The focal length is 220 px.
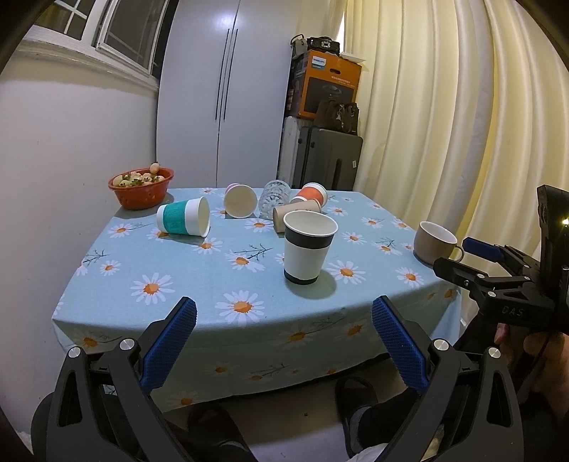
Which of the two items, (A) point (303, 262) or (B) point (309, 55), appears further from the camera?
(B) point (309, 55)

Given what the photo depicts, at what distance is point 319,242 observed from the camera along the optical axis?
27.8 centimetres

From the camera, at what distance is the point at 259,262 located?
0.36 meters

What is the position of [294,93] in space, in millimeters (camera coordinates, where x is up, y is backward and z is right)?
(1106, -1427, 67)

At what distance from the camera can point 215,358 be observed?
256 millimetres

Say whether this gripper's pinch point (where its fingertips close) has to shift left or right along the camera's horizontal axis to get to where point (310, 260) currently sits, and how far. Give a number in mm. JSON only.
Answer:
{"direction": "right", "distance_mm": 34}

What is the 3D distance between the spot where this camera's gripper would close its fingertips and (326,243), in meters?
0.17

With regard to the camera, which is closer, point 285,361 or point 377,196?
point 285,361

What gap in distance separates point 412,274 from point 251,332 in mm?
316

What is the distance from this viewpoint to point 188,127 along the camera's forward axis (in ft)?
4.65

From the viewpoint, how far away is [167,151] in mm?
1455

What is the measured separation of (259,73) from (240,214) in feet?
4.93

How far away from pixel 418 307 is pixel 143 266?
0.51m

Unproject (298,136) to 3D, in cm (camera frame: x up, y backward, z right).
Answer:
(74.5, -149.7, 9.9)

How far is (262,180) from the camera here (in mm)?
1831

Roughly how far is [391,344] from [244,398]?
1.911 ft

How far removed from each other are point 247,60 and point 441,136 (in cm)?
144.4

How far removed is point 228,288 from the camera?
0.29 metres

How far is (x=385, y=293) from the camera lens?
320mm

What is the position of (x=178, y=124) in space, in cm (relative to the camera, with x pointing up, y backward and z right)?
(86.5, -137.7, -82.1)

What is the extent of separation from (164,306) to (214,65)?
1.74 meters

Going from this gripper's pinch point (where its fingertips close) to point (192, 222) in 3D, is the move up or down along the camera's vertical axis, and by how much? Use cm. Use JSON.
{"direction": "up", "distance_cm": 6.1}

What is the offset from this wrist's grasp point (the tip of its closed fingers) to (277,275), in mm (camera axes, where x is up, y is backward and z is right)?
(-23, -203, -12)

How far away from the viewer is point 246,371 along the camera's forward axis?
11.80 inches

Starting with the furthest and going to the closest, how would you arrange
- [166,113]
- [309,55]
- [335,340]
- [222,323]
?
[166,113] > [309,55] > [335,340] > [222,323]

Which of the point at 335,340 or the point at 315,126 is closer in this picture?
the point at 335,340

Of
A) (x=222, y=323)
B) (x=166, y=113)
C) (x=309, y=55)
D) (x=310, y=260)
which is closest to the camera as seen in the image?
(x=222, y=323)
